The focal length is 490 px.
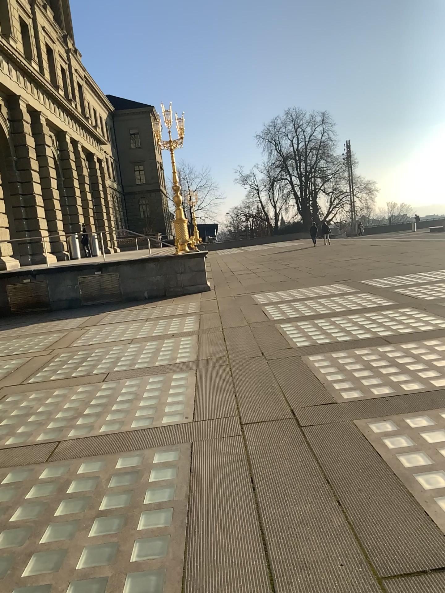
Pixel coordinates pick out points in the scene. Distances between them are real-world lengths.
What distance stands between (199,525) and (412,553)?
1.07 metres

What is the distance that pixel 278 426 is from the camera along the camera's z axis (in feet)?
12.5

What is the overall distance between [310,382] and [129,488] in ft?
7.12

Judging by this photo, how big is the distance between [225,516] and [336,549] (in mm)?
636

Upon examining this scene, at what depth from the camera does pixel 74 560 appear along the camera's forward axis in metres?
2.47

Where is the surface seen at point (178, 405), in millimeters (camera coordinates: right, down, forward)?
(-396, 1063, 4535)

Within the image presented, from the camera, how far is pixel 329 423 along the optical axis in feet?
12.2

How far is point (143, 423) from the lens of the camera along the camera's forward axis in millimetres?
4199

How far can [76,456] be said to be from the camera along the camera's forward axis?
3.62 meters

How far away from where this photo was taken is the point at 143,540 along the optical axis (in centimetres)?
258

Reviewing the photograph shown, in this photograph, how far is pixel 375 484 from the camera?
281 cm

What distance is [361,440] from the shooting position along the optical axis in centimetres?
339

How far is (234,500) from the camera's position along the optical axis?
9.29ft

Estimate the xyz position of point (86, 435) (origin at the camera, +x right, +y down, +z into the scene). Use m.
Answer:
(-1.11, 1.19, 4.02)

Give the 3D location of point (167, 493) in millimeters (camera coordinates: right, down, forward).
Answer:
(-335, 1250, 3025)
